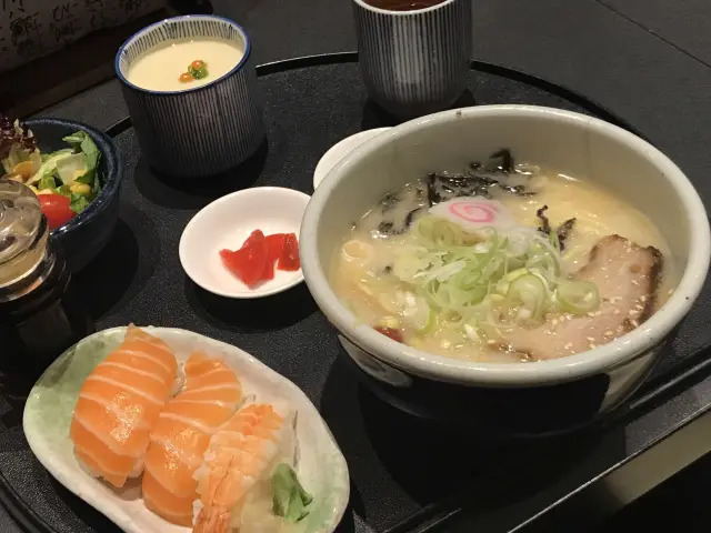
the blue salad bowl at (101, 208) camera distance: 60.8 cm.
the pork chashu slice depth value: 50.4 cm.
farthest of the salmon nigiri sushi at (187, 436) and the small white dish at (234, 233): The small white dish.
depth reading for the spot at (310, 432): 53.1 cm.
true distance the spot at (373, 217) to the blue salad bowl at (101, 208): 15.2 cm.
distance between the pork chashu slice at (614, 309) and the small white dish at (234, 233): 24.1 cm.
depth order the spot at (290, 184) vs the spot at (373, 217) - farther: The spot at (290, 184).
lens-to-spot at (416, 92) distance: 68.2 cm.
